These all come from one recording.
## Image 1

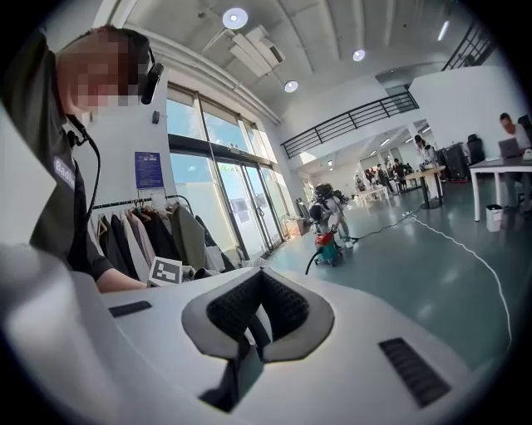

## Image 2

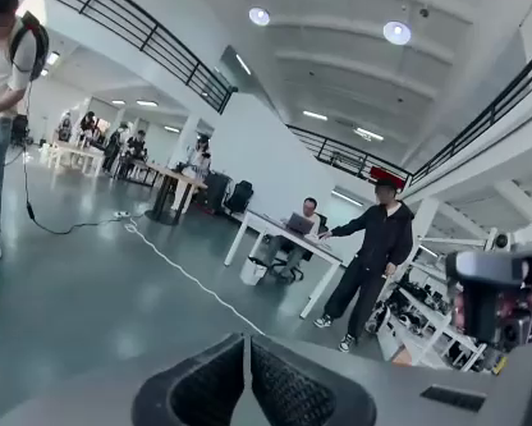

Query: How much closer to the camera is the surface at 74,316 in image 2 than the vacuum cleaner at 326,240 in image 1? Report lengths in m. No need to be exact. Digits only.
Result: 1.1
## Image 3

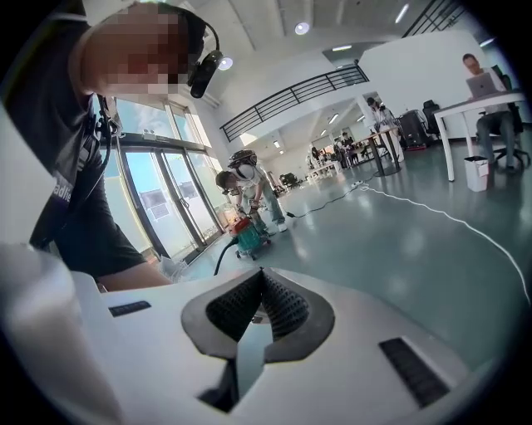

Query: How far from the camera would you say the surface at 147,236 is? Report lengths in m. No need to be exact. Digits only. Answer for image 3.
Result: 1.5
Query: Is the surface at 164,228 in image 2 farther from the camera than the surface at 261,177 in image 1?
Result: no
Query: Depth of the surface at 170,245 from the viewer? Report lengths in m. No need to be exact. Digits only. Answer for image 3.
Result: 1.8
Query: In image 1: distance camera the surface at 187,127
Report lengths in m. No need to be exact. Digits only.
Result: 2.1
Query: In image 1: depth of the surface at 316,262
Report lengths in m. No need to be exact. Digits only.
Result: 1.9
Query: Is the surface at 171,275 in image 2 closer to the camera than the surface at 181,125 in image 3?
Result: yes
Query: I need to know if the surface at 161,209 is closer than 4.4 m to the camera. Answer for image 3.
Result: yes
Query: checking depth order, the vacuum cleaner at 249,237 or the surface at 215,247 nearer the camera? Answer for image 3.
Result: vacuum cleaner at 249,237
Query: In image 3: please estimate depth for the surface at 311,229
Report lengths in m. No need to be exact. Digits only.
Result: 1.4
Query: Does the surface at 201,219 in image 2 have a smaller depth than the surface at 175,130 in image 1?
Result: no
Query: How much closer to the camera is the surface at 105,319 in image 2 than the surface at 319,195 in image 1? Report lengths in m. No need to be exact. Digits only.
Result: 1.3
